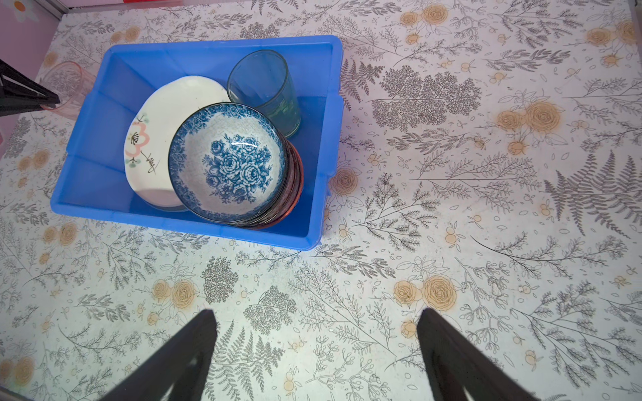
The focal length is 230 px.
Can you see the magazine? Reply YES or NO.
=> NO
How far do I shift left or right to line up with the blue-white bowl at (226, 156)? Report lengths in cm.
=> left: 10.6
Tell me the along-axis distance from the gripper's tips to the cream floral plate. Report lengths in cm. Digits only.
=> 31.2
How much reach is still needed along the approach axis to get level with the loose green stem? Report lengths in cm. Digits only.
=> Not in view
